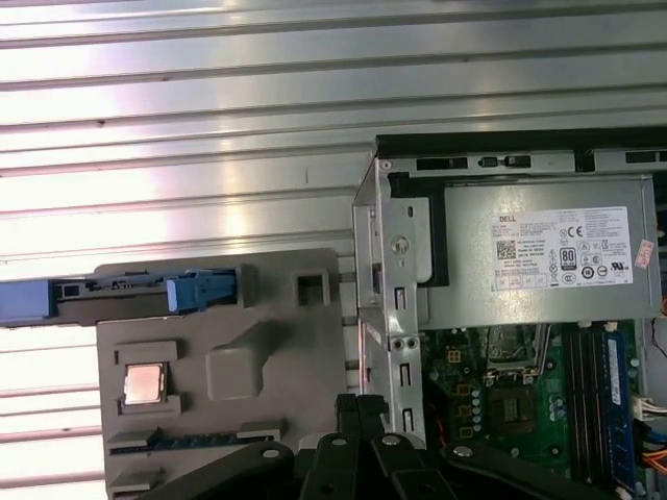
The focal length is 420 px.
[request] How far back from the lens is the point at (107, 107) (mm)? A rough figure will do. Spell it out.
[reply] Three hundred eighty-one millimetres.
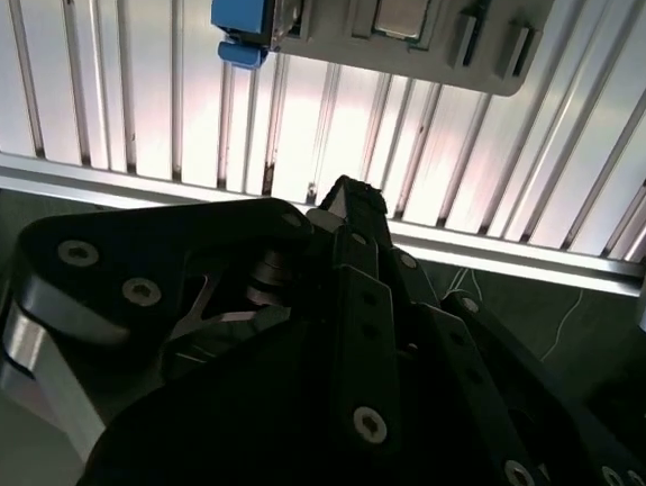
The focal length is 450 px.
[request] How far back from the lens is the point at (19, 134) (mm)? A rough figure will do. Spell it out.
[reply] Three hundred seventy-seven millimetres.
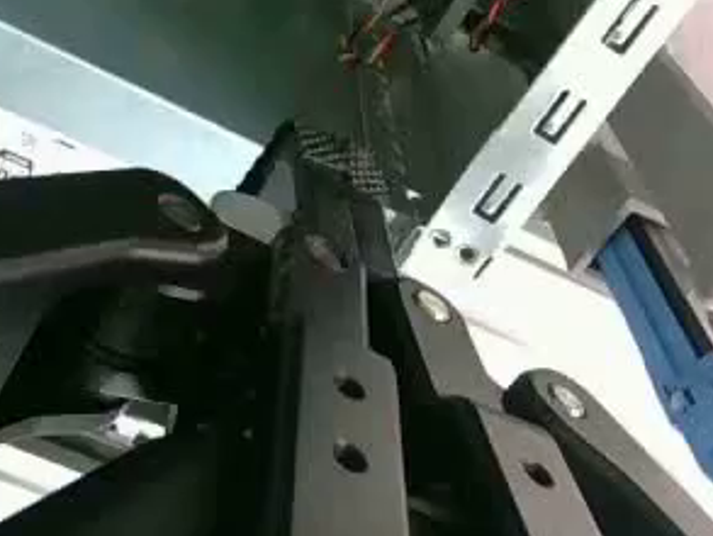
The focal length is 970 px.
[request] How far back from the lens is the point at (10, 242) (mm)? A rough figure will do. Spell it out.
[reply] Ninety-one millimetres.
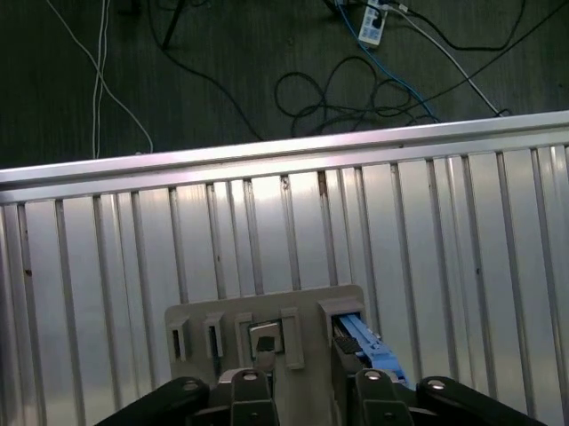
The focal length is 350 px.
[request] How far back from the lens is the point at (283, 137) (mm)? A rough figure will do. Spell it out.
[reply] One thousand two hundred eighteen millimetres.
